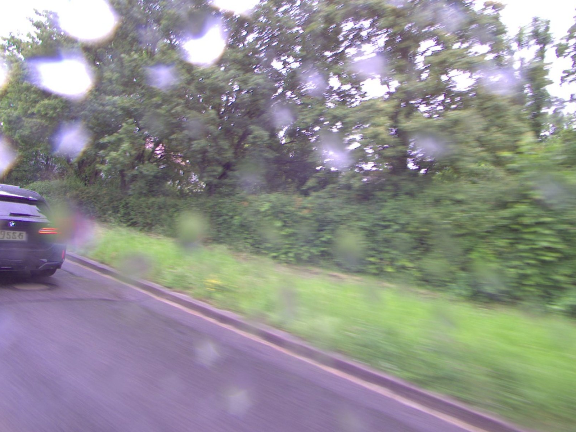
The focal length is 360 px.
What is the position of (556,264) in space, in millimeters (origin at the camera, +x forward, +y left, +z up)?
(7177, -5696, -997)

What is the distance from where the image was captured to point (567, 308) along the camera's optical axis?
692cm

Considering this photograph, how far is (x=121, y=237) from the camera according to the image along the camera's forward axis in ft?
33.4

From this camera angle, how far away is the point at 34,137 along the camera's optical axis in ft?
56.3

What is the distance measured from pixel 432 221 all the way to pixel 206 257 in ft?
18.0

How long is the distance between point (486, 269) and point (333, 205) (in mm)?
4499

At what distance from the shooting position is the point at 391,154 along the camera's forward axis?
31.5ft

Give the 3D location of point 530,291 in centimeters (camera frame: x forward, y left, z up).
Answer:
(734, -525, -157)

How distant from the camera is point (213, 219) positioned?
13579 mm

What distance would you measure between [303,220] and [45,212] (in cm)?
685

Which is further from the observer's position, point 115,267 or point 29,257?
point 115,267

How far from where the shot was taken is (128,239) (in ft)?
31.8

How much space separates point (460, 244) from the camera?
27.5 feet

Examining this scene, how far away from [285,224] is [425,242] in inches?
172

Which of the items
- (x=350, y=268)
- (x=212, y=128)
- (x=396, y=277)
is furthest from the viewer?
(x=212, y=128)

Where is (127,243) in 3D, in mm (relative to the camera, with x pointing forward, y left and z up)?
(9076, 3961, -652)

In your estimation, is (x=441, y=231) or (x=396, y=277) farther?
(x=396, y=277)

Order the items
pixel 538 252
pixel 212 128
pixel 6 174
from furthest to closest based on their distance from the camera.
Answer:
pixel 6 174, pixel 212 128, pixel 538 252

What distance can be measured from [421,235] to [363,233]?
1.56 metres

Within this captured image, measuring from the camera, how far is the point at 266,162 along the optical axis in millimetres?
13199

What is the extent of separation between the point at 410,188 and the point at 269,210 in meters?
4.58

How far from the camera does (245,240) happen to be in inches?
494
